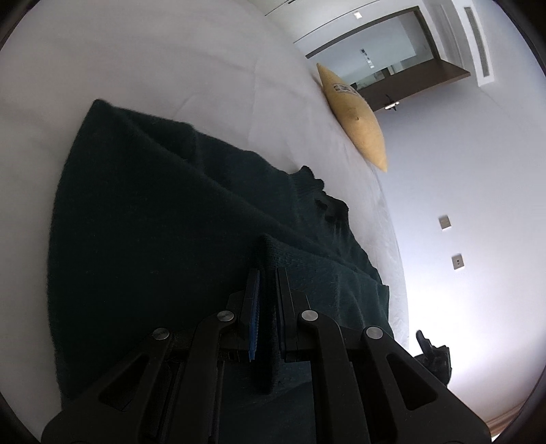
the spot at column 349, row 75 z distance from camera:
292.2cm
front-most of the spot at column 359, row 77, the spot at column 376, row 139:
the spot at column 376, row 139
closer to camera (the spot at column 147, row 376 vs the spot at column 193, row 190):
the spot at column 147, row 376
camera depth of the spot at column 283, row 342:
7.1cm
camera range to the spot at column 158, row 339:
6.2cm
